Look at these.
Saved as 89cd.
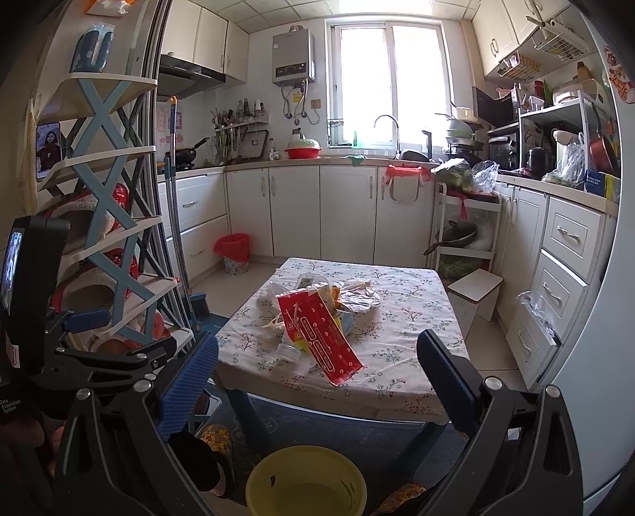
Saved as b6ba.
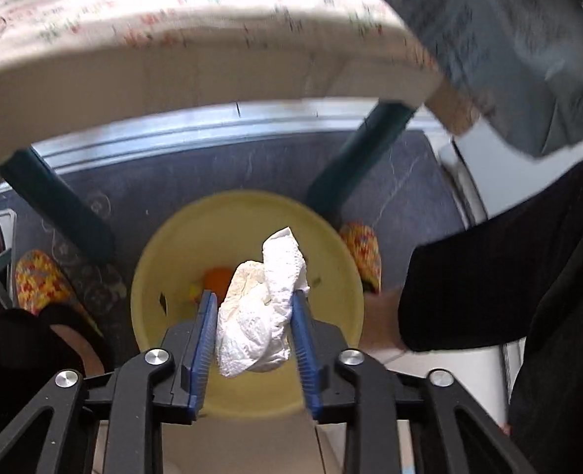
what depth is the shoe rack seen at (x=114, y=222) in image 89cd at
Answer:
37.9 centimetres
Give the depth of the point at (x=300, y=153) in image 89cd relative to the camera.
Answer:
160.4 centimetres
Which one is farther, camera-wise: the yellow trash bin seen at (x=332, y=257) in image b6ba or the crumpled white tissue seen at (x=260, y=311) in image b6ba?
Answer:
the yellow trash bin
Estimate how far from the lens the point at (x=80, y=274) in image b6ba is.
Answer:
44.3 centimetres
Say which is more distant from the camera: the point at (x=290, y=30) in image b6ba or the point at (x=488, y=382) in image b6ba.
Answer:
the point at (x=488, y=382) in image b6ba
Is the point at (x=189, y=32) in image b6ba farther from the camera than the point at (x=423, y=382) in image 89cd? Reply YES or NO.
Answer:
NO
